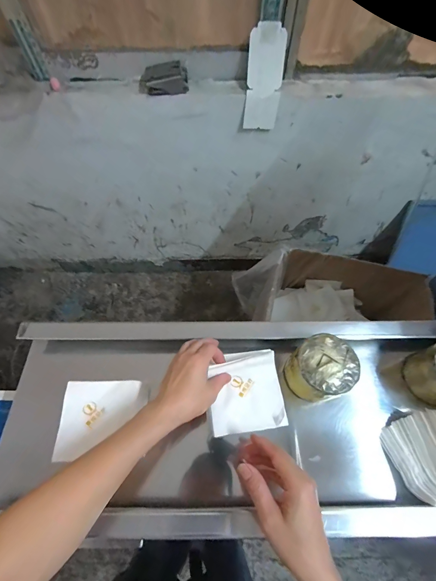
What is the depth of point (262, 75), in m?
0.84
